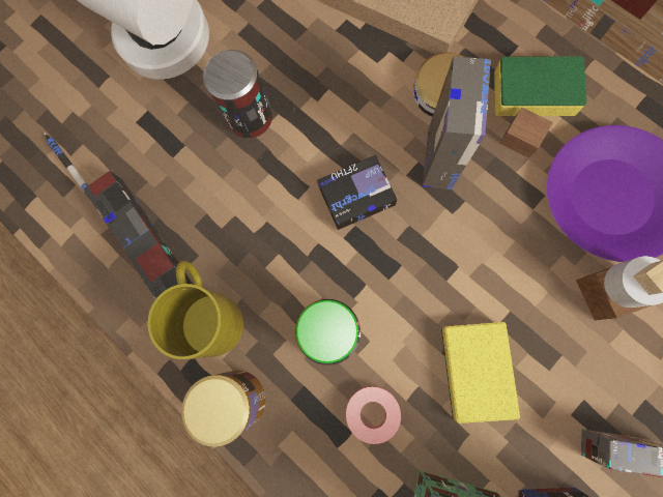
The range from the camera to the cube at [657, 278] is five hundred twenty millimetres.
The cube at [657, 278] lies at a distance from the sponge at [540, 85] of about two hundred eighty-seven millimetres.
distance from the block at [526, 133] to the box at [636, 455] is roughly three hundred ninety-two millimetres
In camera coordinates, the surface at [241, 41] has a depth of seven hundred thirty millimetres.
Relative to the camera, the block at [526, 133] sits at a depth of six hundred forty-five millimetres.
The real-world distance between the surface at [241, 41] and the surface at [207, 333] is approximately four hundred thirty millimetres.
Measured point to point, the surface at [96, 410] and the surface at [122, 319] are one thousand fifty-one millimetres apart.
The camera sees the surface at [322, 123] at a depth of six hundred ninety-nine millimetres.
